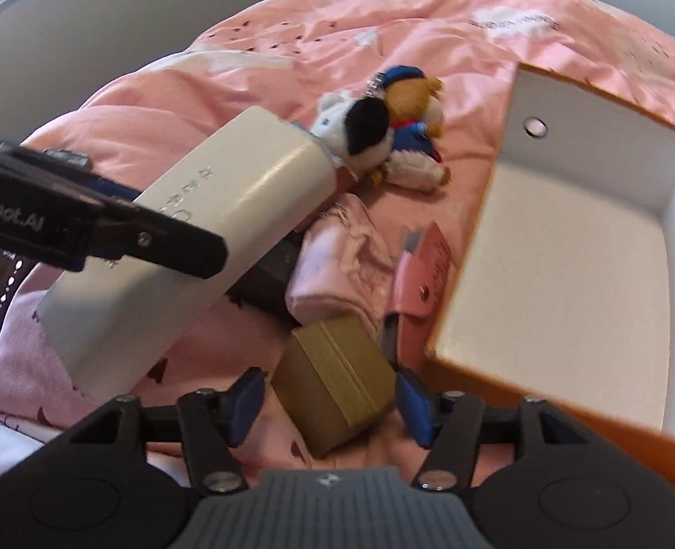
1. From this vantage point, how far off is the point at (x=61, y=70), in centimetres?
Maybe 87 cm.
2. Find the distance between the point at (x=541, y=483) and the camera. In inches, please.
It's 2 in away.
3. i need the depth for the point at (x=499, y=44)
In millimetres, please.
Roughly 486 mm from the viewpoint.
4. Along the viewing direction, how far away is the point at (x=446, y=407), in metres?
Approximately 0.09 m.
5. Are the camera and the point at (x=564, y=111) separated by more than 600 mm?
No
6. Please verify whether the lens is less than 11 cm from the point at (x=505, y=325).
No
